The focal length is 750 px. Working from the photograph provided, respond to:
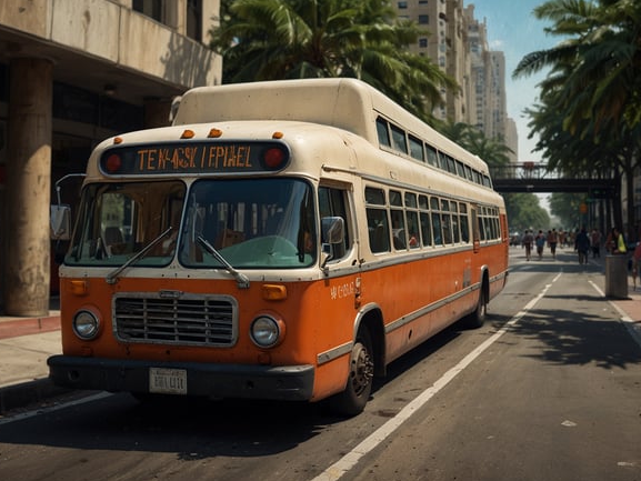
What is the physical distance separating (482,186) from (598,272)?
2133 cm

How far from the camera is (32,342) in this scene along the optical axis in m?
11.2

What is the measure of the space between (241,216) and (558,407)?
154 inches

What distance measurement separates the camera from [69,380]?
6.35m

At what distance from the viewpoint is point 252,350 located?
19.6ft

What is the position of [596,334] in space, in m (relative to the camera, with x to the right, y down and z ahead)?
(4.88, 1.67, 13.22)

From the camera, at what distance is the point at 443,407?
24.9 ft

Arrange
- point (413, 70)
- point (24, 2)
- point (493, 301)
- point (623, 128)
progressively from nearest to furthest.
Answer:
point (24, 2), point (493, 301), point (413, 70), point (623, 128)

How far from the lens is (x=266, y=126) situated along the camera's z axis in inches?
265

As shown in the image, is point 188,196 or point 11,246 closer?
point 188,196

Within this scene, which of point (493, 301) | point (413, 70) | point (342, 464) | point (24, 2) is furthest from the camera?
point (413, 70)

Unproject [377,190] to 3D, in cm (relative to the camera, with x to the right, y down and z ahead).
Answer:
(59, -52, 779)

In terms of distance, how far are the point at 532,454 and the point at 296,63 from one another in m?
18.9

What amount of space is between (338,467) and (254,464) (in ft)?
2.06

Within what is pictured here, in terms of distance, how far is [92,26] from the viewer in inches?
565

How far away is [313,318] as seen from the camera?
6.05 metres

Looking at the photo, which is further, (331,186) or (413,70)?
(413,70)

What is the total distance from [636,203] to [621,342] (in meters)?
64.8

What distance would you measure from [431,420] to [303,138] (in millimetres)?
2883

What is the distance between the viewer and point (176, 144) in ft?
21.2

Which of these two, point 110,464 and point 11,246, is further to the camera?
point 11,246

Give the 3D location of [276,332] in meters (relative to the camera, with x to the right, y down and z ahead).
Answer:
(-0.35, 0.72, 5.89)

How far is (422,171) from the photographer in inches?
389
